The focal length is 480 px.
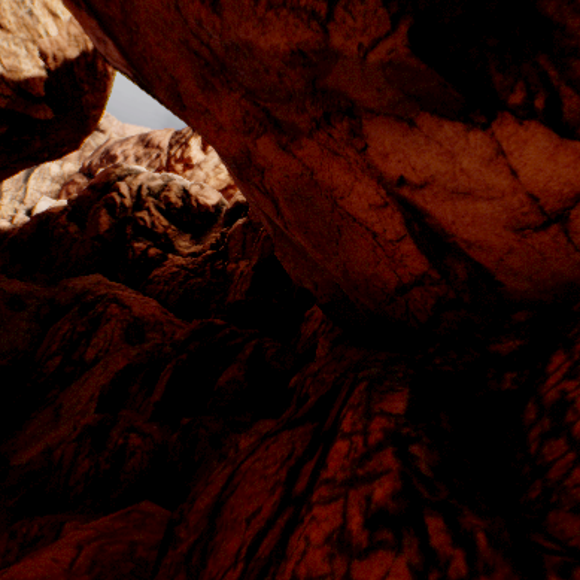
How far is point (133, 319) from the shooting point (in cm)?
2519

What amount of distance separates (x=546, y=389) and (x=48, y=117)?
2691 centimetres

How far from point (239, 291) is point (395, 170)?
22194 millimetres

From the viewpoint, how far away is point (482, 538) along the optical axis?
352 cm

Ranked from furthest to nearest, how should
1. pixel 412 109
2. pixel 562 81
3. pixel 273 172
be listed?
pixel 273 172 > pixel 412 109 > pixel 562 81

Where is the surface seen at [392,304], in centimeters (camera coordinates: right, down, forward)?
(217, 26, 990)

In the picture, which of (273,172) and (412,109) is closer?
(412,109)

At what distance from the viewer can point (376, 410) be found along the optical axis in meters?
5.26

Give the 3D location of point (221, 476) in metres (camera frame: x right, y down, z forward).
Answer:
(-1.10, 3.03, 8.48)

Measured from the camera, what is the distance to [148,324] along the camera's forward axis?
25.4 metres

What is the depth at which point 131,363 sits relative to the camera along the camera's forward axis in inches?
837

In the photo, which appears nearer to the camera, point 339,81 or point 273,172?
point 339,81

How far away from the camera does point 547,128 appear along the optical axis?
523cm

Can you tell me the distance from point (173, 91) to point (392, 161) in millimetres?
4266

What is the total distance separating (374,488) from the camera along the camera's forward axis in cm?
452

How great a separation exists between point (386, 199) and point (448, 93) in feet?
7.58

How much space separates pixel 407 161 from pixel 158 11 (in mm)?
4422

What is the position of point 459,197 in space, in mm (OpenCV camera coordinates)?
(2525, -1386, 6768)

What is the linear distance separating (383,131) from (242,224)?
26.2m

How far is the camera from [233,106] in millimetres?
8131

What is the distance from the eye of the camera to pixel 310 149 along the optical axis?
8127mm

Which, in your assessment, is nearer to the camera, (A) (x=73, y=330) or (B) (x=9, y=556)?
(B) (x=9, y=556)

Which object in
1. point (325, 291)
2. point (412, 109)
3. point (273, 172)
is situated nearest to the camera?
point (412, 109)
